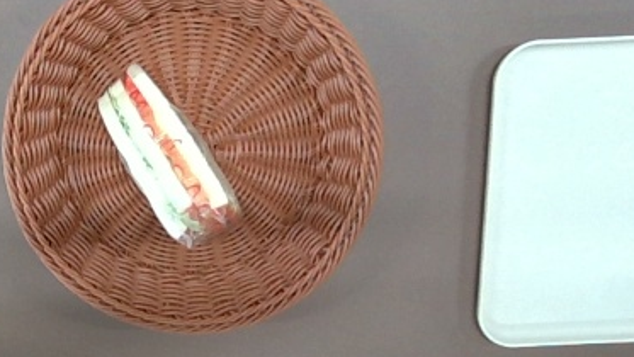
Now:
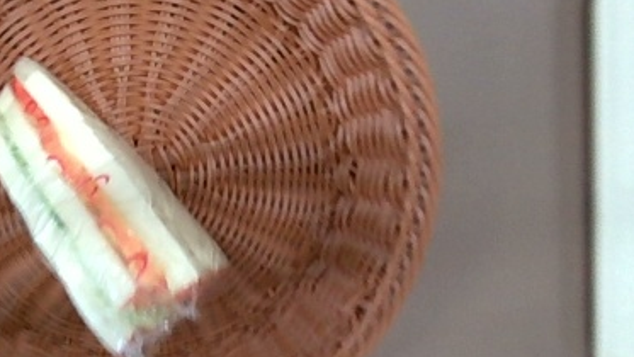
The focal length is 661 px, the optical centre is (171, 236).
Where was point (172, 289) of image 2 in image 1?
[213, 207]
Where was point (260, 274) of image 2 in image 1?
[260, 226]
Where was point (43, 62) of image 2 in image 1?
[144, 67]
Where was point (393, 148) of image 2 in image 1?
[354, 152]
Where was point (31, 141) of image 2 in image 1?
[133, 115]
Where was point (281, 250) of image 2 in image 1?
[276, 212]
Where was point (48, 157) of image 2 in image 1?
[144, 125]
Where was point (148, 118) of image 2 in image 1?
[204, 112]
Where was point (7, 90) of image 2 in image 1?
[119, 82]
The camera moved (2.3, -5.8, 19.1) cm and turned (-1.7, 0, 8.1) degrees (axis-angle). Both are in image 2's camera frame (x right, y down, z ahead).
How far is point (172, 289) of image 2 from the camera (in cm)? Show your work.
Match in image 1: (213, 207)
Lens distortion: small
Without the rotation = (213, 207) rotated by (1.7, 0, -8.1) degrees = (207, 182)
Shift in y = 182 - 289 = -107 px
Pixels from centre = 182 - 236 = -54 px
Depth = (focal length * move down - pixels from centre * move ahead) / shift = (661 * (-5.8) - (-54) * 19.1) / (-107) = (-3833.8 - (-1031.4)) / (-107) = -2802.4 / (-107) = 26.2 cm
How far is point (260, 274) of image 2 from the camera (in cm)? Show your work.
Match in image 1: (260, 226)
Lens distortion: small
Without the rotation = (260, 226) rotated by (1.7, 0, -8.1) degrees = (256, 194)
Shift in y = 194 - 274 = -80 px
Pixels from centre = 194 - 236 = -42 px
Depth = (focal length * move down - pixels from centre * move ahead) / shift = (661 * (-5.8) - (-42) * 19.1) / (-80) = (-3833.8 - (-802.2)) / (-80) = -3031.6 / (-80) = 37.9 cm
